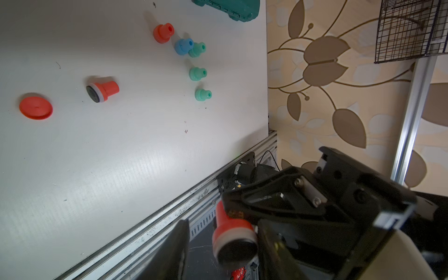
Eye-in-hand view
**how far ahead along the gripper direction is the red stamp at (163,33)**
25.8 cm

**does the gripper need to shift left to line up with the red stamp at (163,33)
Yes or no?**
yes

